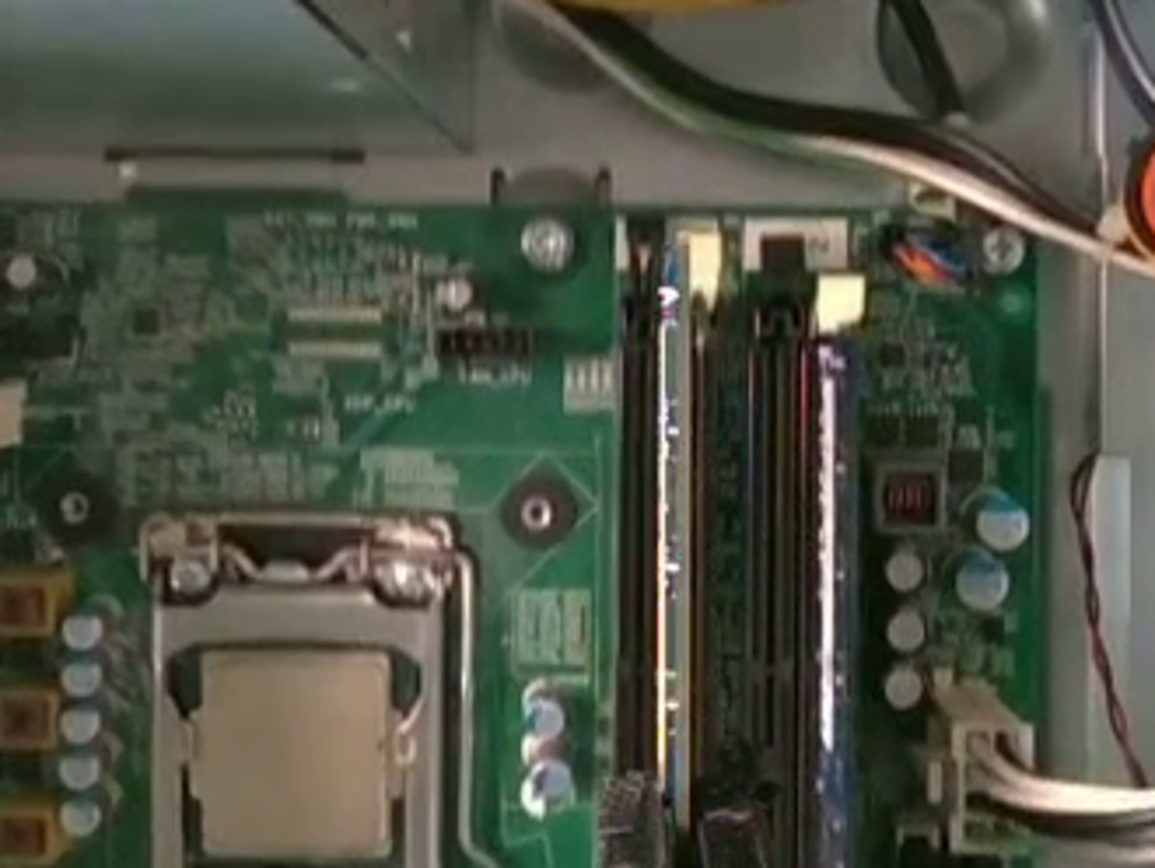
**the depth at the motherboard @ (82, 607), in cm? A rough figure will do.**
22 centimetres

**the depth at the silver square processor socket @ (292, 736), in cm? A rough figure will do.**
22 centimetres

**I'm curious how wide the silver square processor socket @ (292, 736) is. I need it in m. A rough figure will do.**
0.03 metres

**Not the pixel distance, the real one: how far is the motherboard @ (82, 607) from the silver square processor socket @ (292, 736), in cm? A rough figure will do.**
4 centimetres

